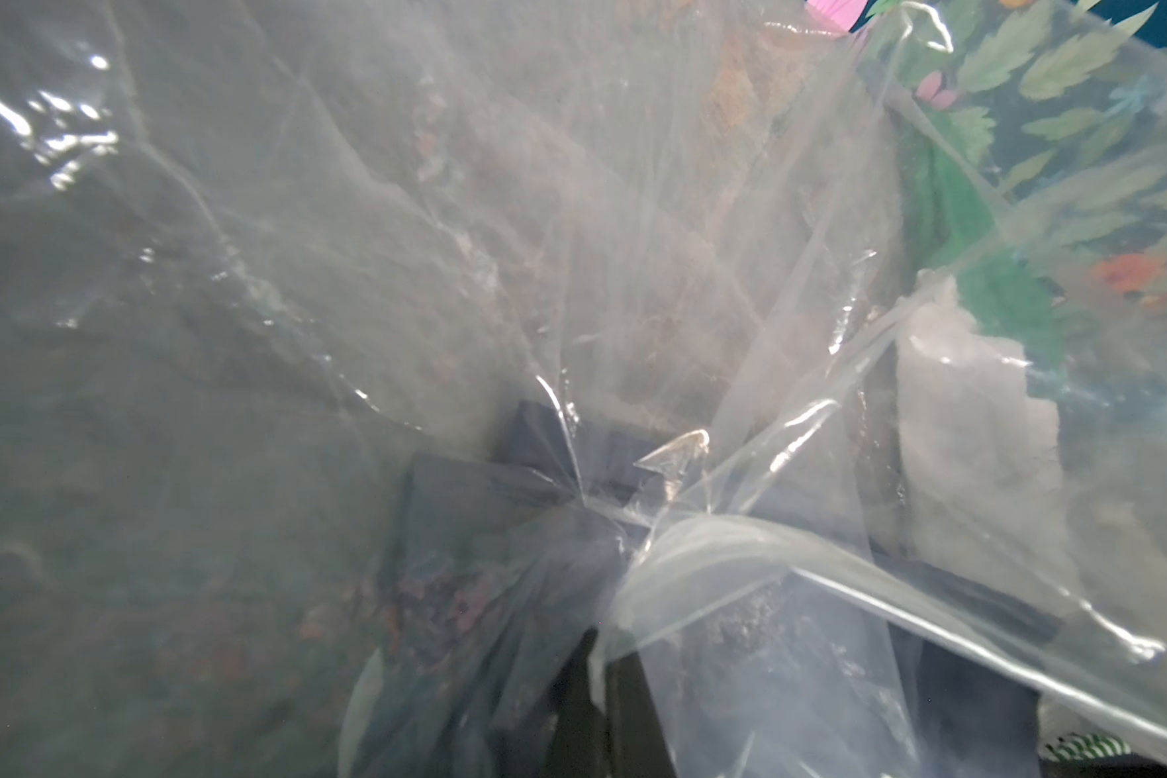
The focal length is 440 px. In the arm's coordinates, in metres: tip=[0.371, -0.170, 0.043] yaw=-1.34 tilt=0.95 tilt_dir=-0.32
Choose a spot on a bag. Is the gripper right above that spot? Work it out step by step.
Bag: at (412, 241)
Spot straight below the gripper: (549, 628)
Error right in the picture ≈ -0.047 m
Error up in the picture ≈ 0.092 m
Picture right, in the arm's axes = (cos(yaw), sin(yaw)) = (cos(-1.34), sin(-1.34)) = (0.229, -0.973)
Picture up, in the arm's axes = (-sin(yaw), cos(yaw)) = (0.973, 0.229)
Move = error right × picture right + error up × picture up = -0.047 × (0.229, -0.973) + 0.092 × (0.973, 0.229) = (0.079, 0.067) m
New position = tip + move = (0.371, -0.170) + (0.079, 0.067) = (0.450, -0.103) m
Length of the move = √(0.079² + 0.067²) = 0.104 m
Lined up (within 0.02 m)? 0.104 ≥ 0.02, so no
